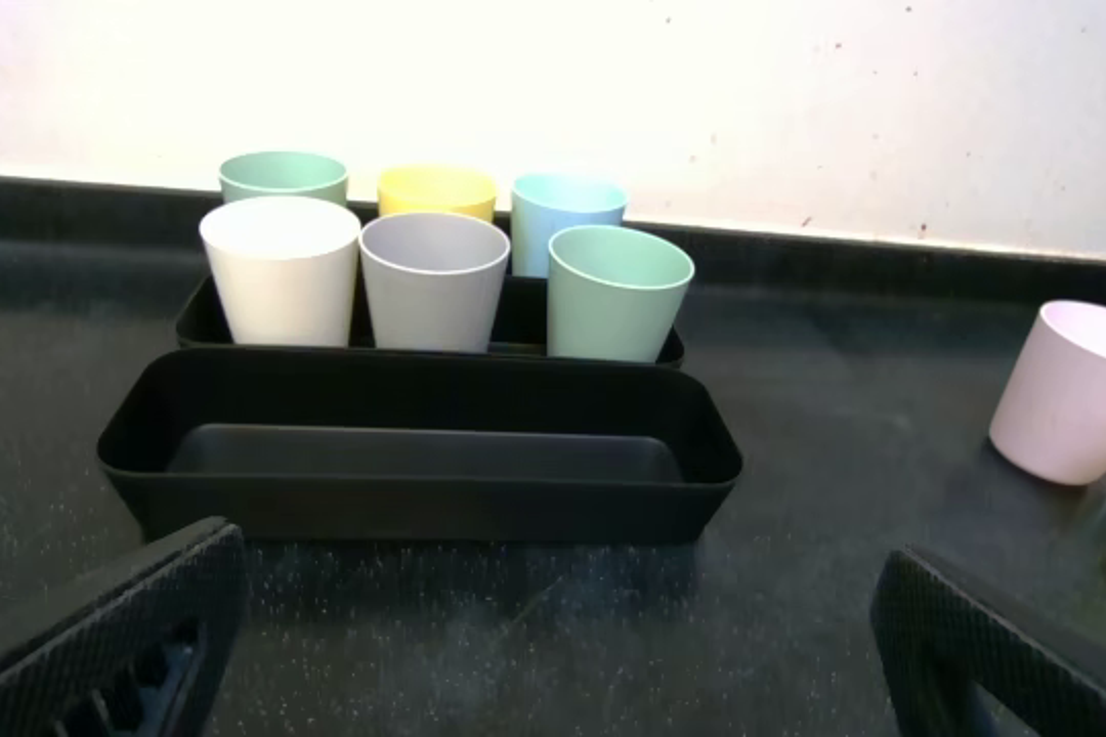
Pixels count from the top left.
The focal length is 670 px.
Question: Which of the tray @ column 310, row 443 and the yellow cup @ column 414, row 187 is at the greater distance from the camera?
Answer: the yellow cup

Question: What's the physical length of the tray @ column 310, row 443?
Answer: 26.2 centimeters

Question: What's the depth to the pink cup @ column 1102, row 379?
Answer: 32.6 centimeters

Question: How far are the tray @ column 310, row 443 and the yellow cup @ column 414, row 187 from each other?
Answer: 17.2 centimeters

